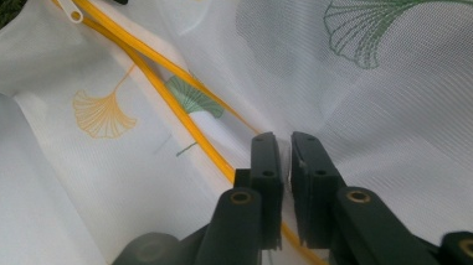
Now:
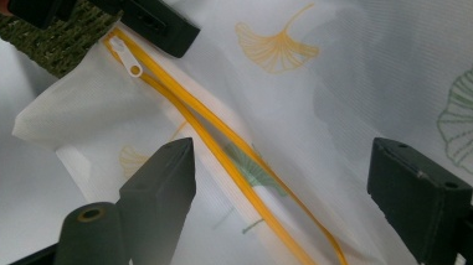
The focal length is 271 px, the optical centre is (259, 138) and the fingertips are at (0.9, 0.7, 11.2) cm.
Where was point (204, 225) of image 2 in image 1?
[145, 152]
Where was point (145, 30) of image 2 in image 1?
out of view
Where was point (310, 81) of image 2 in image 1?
[232, 0]
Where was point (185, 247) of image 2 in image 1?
[127, 171]
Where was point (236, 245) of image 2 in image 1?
[170, 166]
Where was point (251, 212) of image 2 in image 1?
[186, 137]
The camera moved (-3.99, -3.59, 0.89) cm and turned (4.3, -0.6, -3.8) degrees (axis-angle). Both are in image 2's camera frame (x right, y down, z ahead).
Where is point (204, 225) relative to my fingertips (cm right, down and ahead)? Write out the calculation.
In image 1: (145, 152)
Lens distortion: small
With the camera's turn undone = (145, 152) rotated by (-4.3, 0.6, 3.8) degrees = (146, 165)
Parallax in y = 165 − 225 = -60 px
Pixels from centre = 165 − 138 = 27 px
Depth = (focal length × move down − pixels from centre × move ahead) ÷ parallax = (271 × (-3.59) − 27 × 0.89) ÷ (-60) = (-972.89 − 24.03) ÷ (-60) = -996.92 ÷ (-60) = 16.6 cm
Right of the camera = (x − centre x) × depth ÷ focal length = (204 − 259) × 16.6 ÷ 271 = -3.4 cm
Down from the camera = (y − centre y) × depth ÷ focal length = (225 − 138) × 16.6 ÷ 271 = 5.3 cm
From the fingertips = (right, down, depth) − fingertips = (-3.4, 5.3, 16.6) − (0.9, 0.7, 11.2) = (-4.3, 4.6, 5.4) cm
Between the fingers? no
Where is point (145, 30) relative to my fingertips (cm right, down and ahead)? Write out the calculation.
In image 1: out of view, so can't triangulate
Depth ≈ 15.6 cm
Right of the camera = (x − centre x) × depth ÷ focal length = (145 − 259) × 15.6 ÷ 271 = -6.6 cm
Down from the camera = (y − centre y) × depth ÷ focal length = (30 − 138) × 15.6 ÷ 271 = -6.2 cm
From the fingertips = (right, down, depth) − fingertips = (-6.6, -6.2, 15.6) − (0.9, 0.7, 11.2) = (-7.5, -6.9, 4.4) cm
Between the fingers? no
